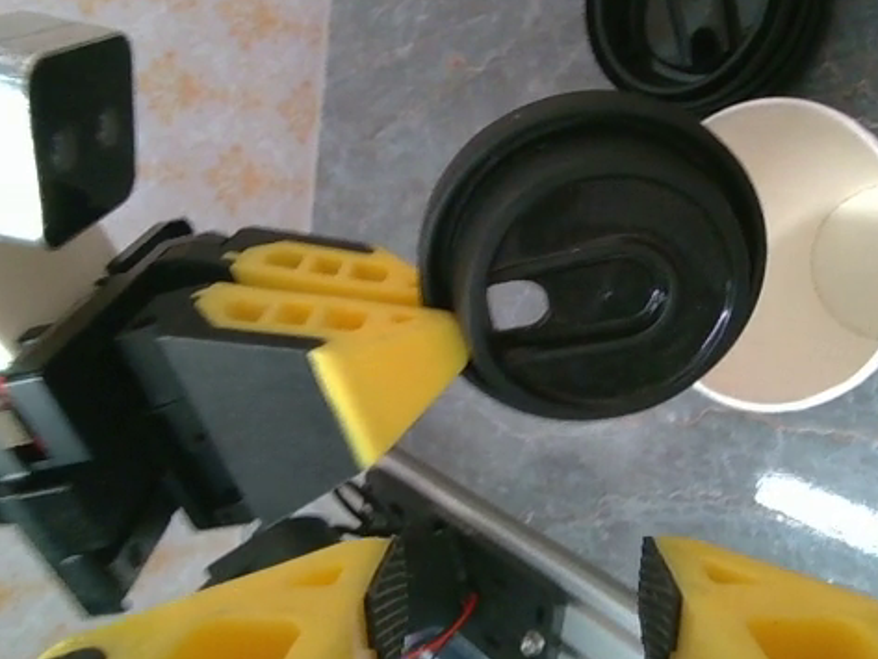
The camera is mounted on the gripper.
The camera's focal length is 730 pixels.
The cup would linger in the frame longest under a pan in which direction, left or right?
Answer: right
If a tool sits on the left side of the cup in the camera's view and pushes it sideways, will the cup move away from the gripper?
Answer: yes
